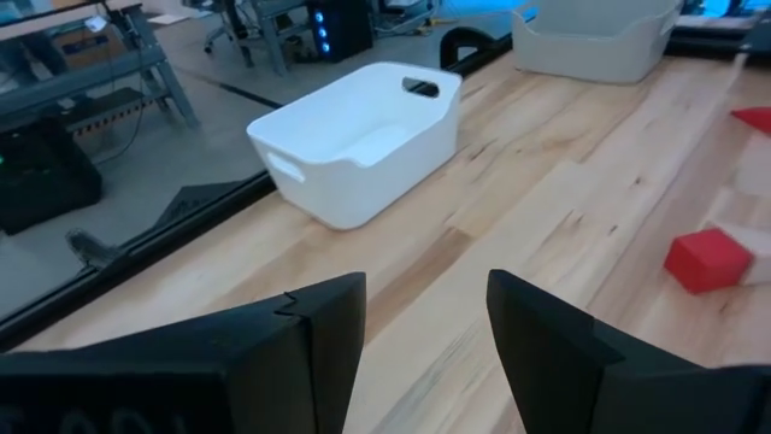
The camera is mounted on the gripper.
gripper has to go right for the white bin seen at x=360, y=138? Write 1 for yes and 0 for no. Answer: 0
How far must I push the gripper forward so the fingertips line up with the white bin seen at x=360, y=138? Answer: Around 40.9 cm
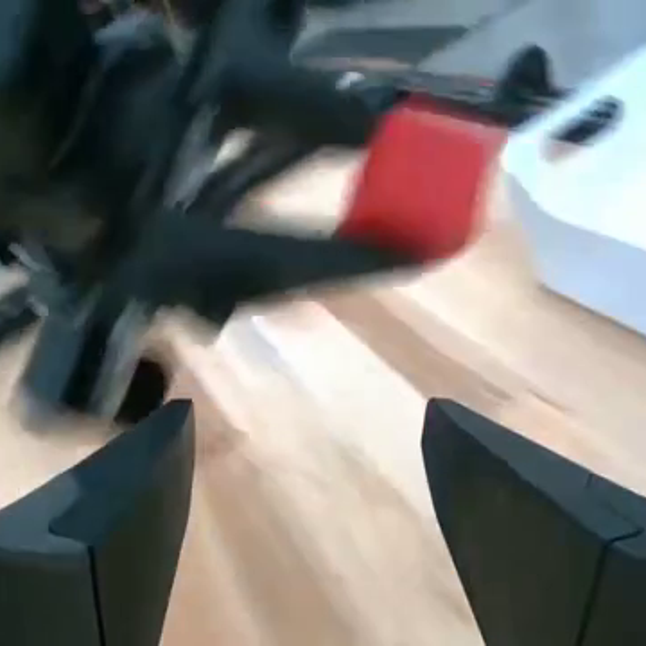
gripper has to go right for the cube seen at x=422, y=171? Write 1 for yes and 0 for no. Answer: 1
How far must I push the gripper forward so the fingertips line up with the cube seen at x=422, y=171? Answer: Around 6.5 cm
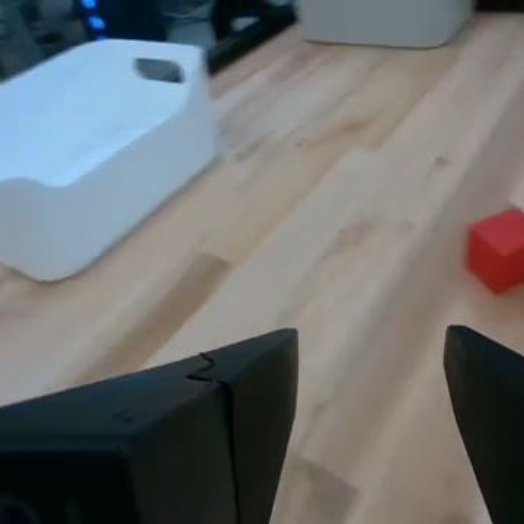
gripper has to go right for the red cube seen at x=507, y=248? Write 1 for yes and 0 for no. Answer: 1
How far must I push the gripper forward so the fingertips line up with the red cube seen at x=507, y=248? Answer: Around 13.0 cm
